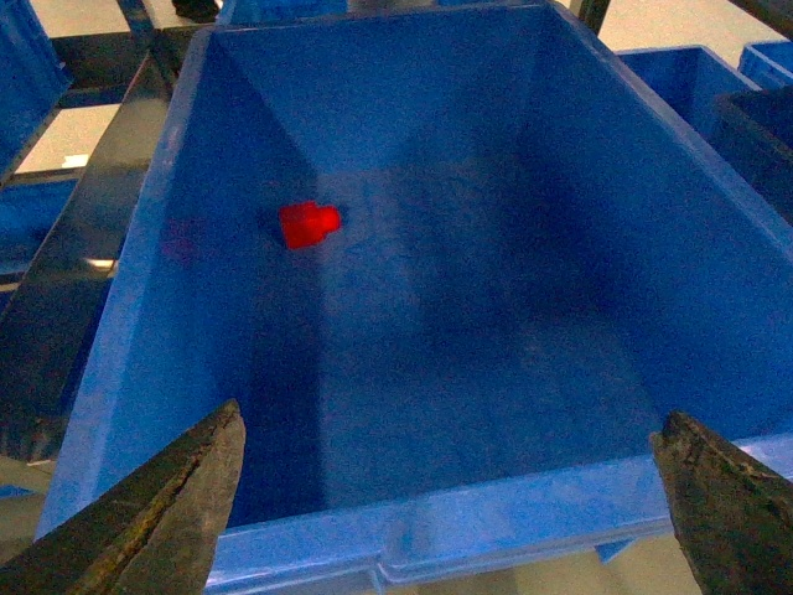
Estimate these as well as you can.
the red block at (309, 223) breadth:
6.1 centimetres
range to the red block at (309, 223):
50.1 centimetres
